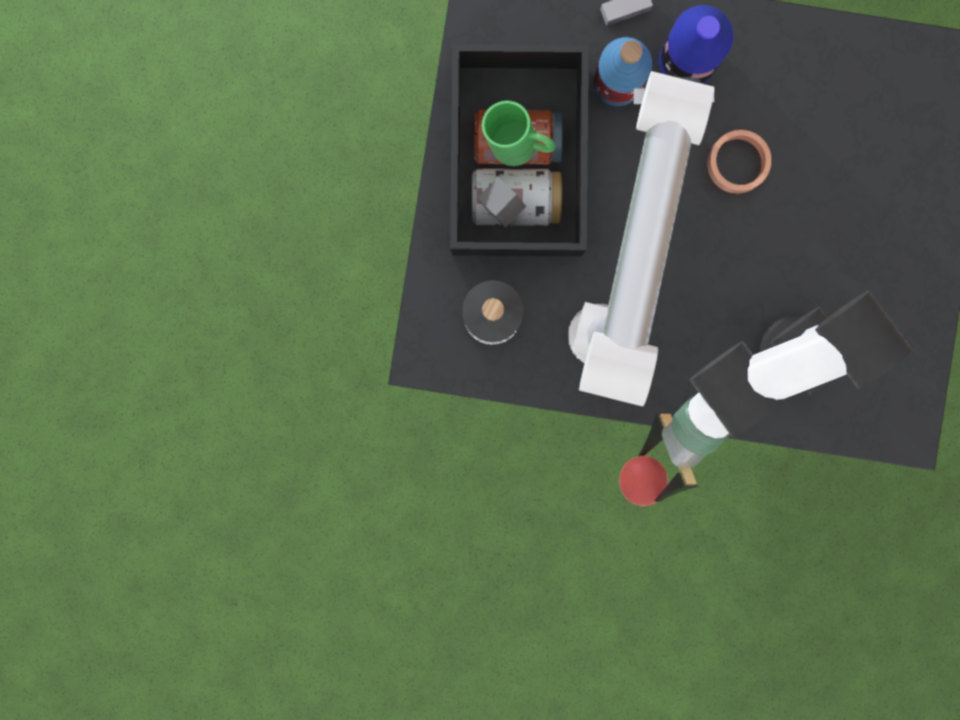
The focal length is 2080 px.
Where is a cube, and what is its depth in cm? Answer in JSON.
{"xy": [501, 202], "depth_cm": 308.2}
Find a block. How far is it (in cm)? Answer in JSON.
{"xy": [624, 9], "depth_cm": 318.6}
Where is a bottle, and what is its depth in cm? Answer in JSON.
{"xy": [622, 71], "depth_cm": 299.8}
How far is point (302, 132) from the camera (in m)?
3.92
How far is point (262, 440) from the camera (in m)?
3.91
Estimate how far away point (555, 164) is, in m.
3.22
